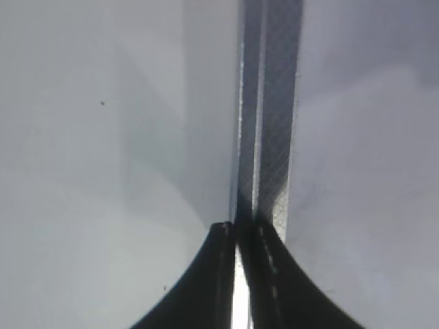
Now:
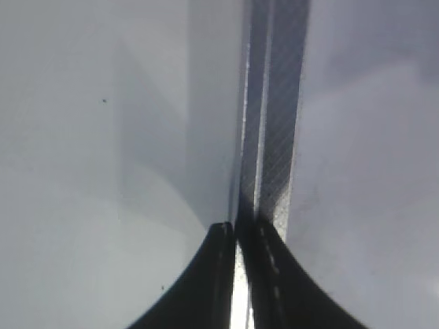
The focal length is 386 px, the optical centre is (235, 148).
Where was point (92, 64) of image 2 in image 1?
[98, 66]
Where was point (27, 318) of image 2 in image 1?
[38, 317]
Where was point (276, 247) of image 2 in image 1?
on the gripper
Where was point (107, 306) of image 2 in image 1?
[116, 306]
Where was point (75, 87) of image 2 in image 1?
[81, 89]
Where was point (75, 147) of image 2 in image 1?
[83, 149]
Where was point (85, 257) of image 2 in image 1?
[94, 257]
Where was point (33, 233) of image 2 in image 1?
[43, 233]
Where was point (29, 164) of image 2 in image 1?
[38, 165]
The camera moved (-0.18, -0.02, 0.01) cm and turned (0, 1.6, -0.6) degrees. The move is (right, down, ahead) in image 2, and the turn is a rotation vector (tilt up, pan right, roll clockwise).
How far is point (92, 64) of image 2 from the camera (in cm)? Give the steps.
In image 1: (98, 66)
Lens distortion: small
Corrected for the turn = (98, 66) rotated by (0, -1.6, 0.6) degrees = (87, 64)
Parallax in x = 87 − 92 = -5 px, too small to triangulate
Estimated depth ≈ 11.7 cm
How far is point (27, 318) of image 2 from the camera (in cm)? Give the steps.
In image 1: (38, 317)
Lens distortion: small
Corrected for the turn = (38, 317) rotated by (0, -1.6, 0.6) degrees = (22, 317)
Parallax in x = 22 − 27 = -5 px, too small to triangulate
Estimated depth ≈ 14.0 cm
